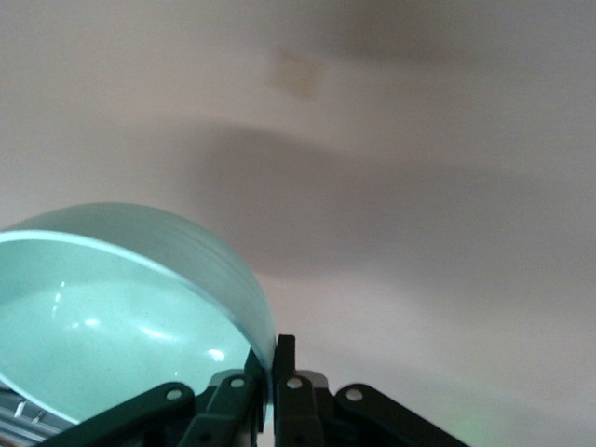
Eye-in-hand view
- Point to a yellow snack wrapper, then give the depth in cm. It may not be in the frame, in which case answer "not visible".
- not visible
- Locate the green bowl and estimate the distance from the camera (cm). It may not be in the frame, in which case answer "not visible".
- <113, 308>, 18.2 cm
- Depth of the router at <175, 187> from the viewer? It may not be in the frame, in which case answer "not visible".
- not visible
